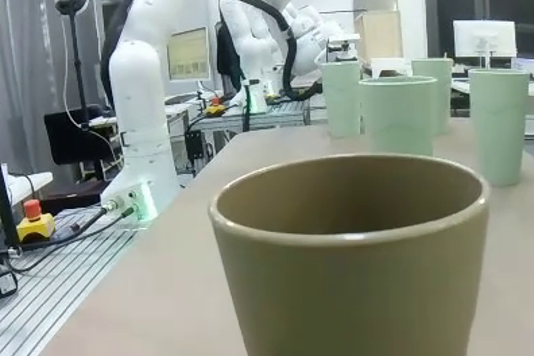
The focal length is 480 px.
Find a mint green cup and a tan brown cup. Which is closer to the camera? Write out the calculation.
Mint green cup: pixel (398, 104), depth ≈ 48.7 cm
Tan brown cup: pixel (353, 252), depth ≈ 11.6 cm
Compare the depths: 11.6 < 48.7
Closer to the camera: tan brown cup
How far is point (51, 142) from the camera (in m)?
2.823
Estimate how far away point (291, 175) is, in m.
0.187
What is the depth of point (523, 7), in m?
5.359
